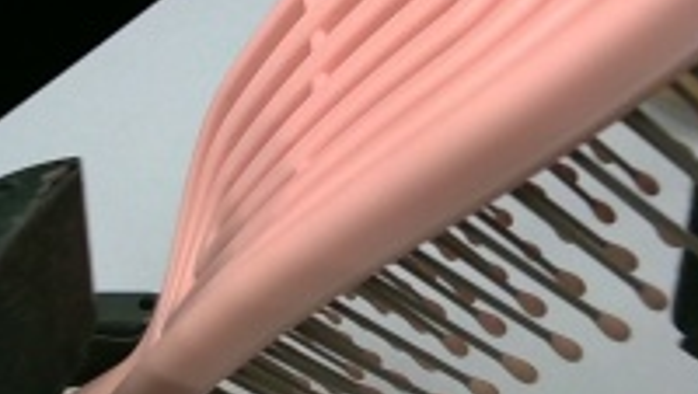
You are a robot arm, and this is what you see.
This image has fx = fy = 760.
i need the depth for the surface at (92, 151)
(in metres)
About 0.419 m
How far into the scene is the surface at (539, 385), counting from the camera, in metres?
About 0.219 m
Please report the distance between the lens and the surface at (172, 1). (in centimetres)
About 52.4 cm
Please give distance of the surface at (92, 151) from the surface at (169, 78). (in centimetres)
About 6.4 cm
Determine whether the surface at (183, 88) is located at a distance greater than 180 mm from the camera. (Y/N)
Y
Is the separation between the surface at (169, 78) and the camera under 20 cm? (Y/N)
N
